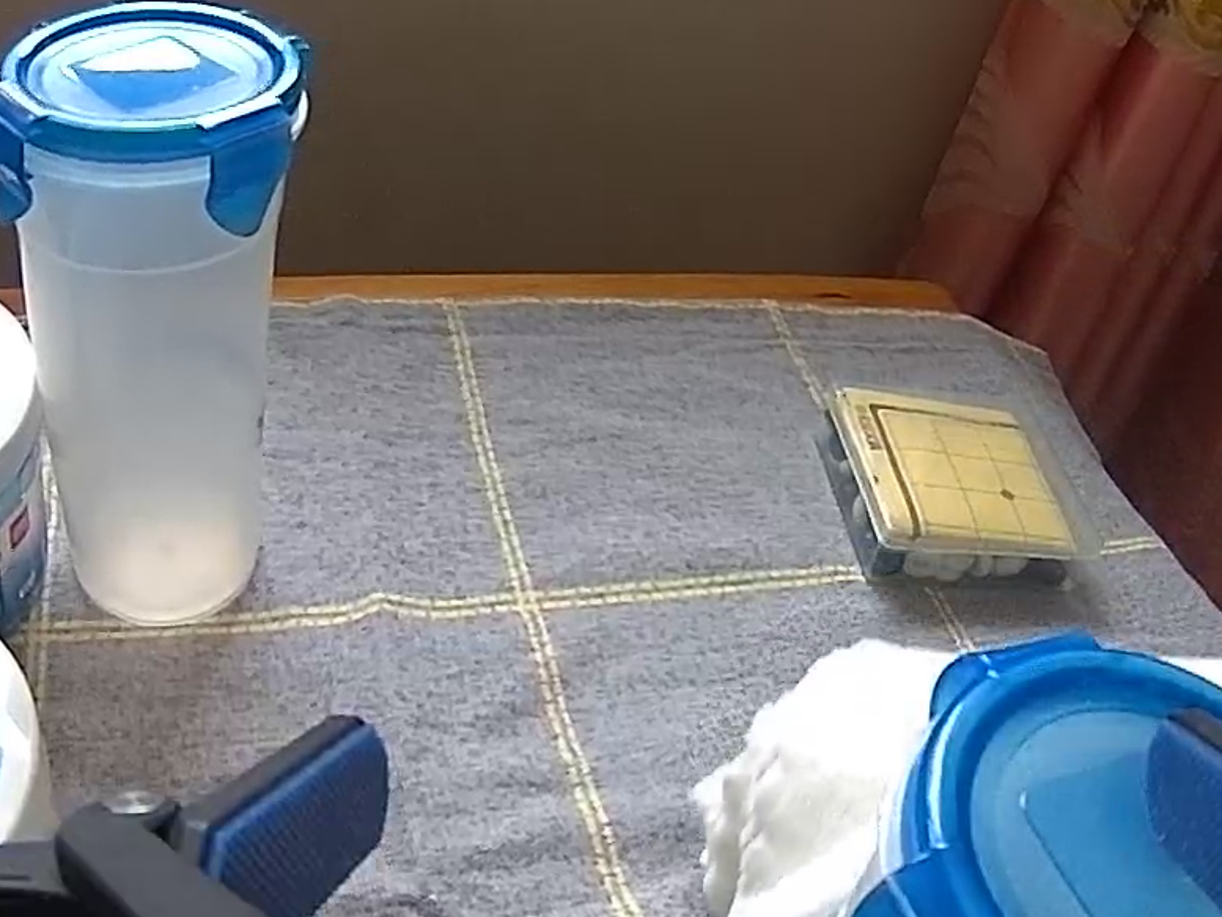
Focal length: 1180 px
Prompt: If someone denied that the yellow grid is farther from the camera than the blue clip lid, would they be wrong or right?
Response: wrong

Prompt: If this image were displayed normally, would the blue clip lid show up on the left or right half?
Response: right

